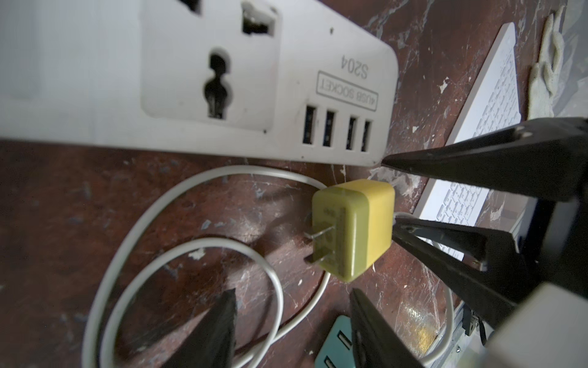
Left/right direction to push the power strip at (x=254, y=78) to the yellow charger at (x=354, y=206): right.
The way the yellow charger at (x=354, y=206) must go, vertically in the frame, to land at the power strip at (x=254, y=78) is up.
In terms of distance from the viewer, the power strip at (x=254, y=78) is, compared with the yellow charger at (x=354, y=206), closer.
